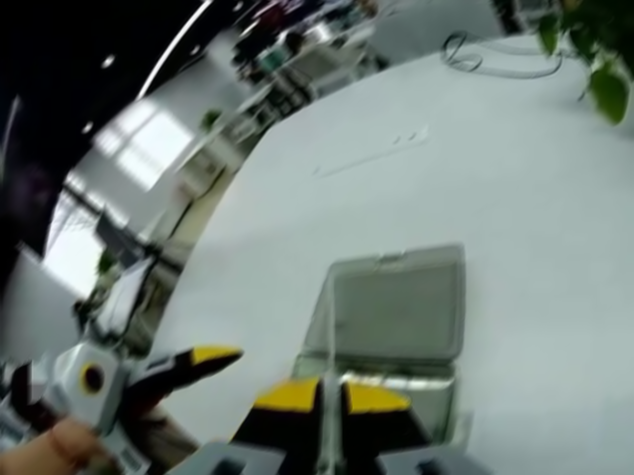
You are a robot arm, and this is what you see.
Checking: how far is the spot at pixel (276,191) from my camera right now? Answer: 659 mm
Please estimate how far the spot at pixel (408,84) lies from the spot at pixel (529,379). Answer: 747 mm
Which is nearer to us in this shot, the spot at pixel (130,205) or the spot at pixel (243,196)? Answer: the spot at pixel (243,196)
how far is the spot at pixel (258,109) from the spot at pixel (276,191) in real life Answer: 3238 mm
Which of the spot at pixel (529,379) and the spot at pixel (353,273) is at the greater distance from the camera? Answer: the spot at pixel (353,273)
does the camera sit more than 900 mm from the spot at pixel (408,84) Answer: no
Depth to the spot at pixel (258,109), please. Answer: 3326 mm
